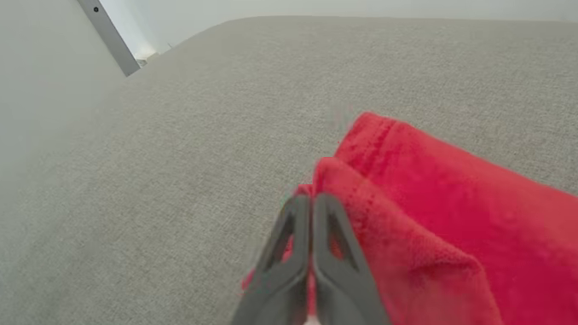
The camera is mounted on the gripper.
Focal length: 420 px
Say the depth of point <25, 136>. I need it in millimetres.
1116 millimetres or so.

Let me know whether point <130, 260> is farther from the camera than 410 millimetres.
no

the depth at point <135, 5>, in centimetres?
112.0 centimetres, roughly.

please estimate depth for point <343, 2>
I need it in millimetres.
693 millimetres or so.

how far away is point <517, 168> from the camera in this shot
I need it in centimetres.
Close to 21.4 centimetres.

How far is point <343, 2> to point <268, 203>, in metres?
My estimate is 0.524 metres.

